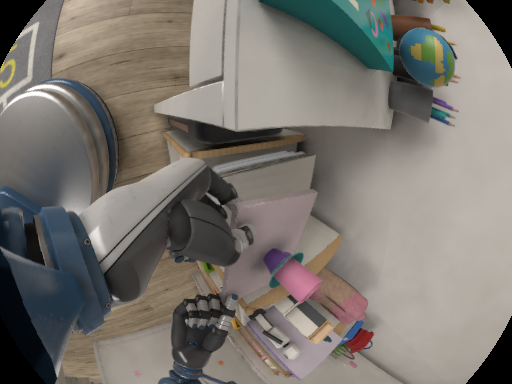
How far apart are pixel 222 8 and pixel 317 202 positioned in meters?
0.693

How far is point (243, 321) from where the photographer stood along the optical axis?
0.514 m

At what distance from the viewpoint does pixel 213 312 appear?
270 millimetres

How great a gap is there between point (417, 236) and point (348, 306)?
13.02 inches

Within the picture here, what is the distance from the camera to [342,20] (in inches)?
2.63

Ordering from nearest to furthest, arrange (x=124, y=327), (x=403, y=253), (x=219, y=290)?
(x=403, y=253), (x=219, y=290), (x=124, y=327)

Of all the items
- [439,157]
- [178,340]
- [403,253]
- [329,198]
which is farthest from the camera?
[329,198]

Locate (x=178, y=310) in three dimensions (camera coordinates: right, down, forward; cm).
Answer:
(-16.5, 25.2, 27.7)

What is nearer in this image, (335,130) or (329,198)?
(335,130)

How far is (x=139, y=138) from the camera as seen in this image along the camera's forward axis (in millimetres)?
603

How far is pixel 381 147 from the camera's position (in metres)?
0.402

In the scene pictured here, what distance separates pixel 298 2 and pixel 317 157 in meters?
0.597

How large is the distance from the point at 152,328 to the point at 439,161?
7.466 ft

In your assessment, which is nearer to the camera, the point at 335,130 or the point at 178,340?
the point at 178,340

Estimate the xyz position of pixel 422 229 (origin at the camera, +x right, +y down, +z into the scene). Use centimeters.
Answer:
(50.3, 11.3, 33.4)

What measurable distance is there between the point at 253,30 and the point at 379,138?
0.494m

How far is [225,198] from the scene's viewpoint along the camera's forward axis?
211mm

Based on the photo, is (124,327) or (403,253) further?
(124,327)

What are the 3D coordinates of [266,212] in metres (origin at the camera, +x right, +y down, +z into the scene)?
(0.016, 0.031, 0.254)

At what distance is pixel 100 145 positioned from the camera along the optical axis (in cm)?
35.5

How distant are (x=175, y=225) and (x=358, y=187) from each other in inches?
22.58

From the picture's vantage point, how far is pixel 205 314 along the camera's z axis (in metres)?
0.261

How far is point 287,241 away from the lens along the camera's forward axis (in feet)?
1.134
